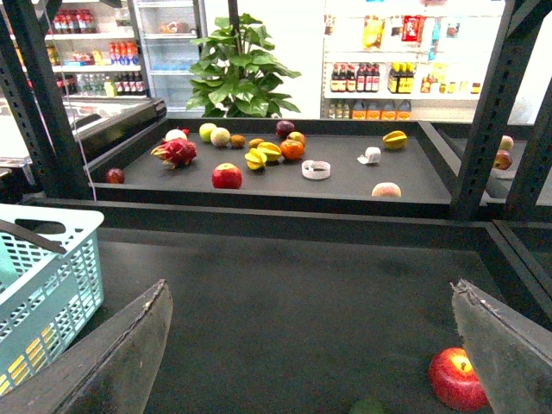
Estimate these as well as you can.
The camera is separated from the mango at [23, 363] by 48.7 centimeters.
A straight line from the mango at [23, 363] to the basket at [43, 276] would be 13.8 centimeters long.
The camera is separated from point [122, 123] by 128.4 centimeters.
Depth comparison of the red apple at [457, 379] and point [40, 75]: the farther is point [40, 75].
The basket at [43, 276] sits 46.4 centimeters from the camera.
